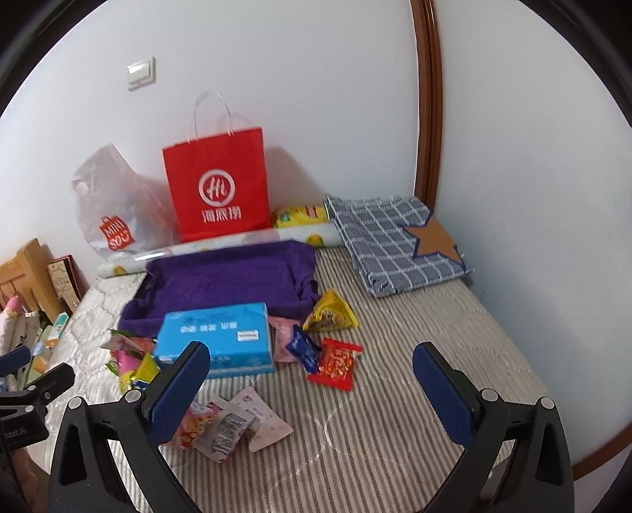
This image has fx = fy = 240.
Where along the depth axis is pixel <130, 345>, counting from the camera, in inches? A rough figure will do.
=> 10
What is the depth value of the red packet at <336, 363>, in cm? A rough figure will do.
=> 29
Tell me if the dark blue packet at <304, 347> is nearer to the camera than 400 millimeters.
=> yes
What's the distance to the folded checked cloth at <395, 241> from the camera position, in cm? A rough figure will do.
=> 51
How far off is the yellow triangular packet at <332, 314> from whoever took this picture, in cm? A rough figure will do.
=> 32
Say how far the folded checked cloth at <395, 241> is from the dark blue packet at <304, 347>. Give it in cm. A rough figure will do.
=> 34
